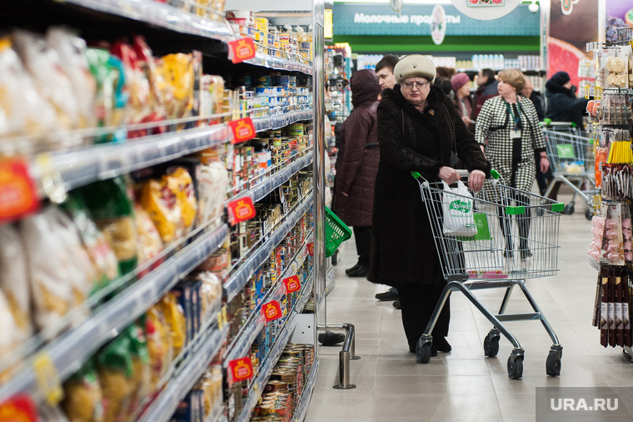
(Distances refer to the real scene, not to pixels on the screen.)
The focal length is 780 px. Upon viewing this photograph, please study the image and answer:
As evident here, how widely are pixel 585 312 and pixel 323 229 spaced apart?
2.35 meters

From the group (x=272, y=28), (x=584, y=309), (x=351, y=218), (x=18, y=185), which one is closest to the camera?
(x=18, y=185)

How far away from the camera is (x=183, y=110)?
1.94m

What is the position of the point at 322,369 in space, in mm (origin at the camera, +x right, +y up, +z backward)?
(37, -937, -4652)

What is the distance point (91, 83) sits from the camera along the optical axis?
133 cm

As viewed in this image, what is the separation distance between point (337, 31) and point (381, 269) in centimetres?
1337

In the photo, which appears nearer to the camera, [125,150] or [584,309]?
[125,150]

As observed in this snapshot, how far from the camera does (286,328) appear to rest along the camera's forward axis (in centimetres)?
370

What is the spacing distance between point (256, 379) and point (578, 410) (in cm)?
180

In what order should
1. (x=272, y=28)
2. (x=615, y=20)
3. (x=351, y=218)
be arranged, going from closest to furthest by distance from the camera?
(x=272, y=28) → (x=351, y=218) → (x=615, y=20)

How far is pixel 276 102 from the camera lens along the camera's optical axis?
11.8ft

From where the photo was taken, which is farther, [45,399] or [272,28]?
[272,28]

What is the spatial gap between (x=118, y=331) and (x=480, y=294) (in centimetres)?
528

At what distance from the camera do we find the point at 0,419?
100 centimetres

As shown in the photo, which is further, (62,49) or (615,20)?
(615,20)

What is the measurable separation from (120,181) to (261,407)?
6.50ft

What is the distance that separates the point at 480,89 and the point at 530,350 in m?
6.42

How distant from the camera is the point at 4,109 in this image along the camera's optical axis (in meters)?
1.06

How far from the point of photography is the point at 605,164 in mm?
4453

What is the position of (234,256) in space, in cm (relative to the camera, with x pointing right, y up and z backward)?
(-29, -16, -275)

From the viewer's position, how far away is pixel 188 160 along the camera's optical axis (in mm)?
2150

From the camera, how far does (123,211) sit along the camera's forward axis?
154 centimetres

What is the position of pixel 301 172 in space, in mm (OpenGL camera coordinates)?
(-97, 244, -4930)
